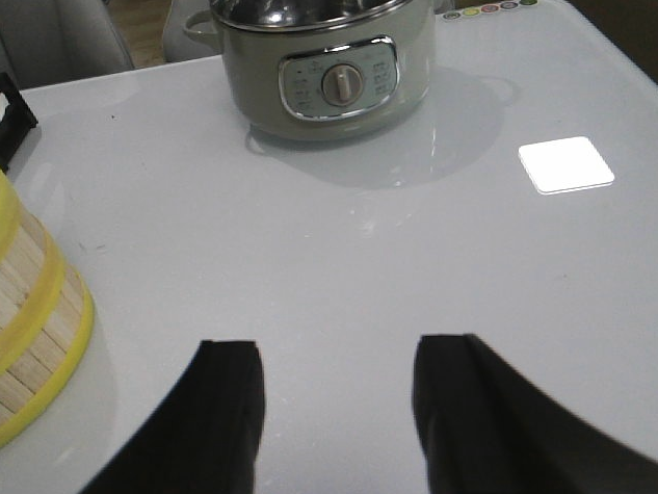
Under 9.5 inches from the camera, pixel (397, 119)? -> No
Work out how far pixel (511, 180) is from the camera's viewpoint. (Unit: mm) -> Approximately 497 millimetres.
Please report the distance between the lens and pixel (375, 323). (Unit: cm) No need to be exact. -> 40 centimetres, roughly.
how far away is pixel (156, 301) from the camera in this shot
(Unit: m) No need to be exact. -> About 0.46 metres from the camera.
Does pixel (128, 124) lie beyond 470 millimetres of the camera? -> Yes
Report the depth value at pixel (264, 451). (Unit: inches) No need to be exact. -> I'd estimate 14 inches.
